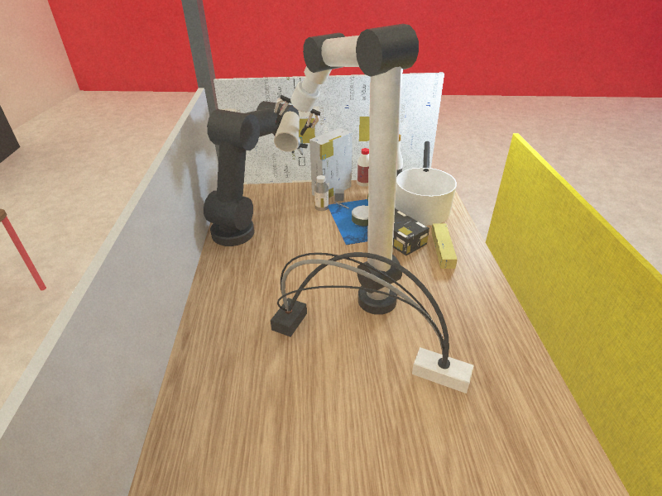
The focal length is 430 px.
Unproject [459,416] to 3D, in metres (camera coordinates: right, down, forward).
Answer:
(0.266, 0.349, 0.895)

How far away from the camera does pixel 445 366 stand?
0.94m

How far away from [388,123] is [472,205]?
2066 mm

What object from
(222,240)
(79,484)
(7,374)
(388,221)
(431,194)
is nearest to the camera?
(79,484)

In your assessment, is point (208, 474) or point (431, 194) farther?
point (431, 194)

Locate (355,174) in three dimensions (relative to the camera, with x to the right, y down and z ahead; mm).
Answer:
(113, -340, 2004)

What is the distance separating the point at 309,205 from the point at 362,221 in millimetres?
233

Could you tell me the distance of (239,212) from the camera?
1321mm

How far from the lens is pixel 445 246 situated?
1296 millimetres

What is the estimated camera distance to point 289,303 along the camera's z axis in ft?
3.63

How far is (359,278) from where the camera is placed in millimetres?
1111

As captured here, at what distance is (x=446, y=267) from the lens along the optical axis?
49.89 inches

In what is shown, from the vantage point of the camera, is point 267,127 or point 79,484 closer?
point 79,484

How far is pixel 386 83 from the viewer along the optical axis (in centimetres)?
80.6

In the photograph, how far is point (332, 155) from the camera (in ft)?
4.96

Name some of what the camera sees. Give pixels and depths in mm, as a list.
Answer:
- cup (289, 127): 1211 mm
- bottle (363, 168): 1623 mm
- can (360, 216): 1436 mm
- box (332, 159): 1523 mm

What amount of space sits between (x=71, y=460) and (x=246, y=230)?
33.68 inches

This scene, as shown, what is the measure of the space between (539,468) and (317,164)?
43.04 inches
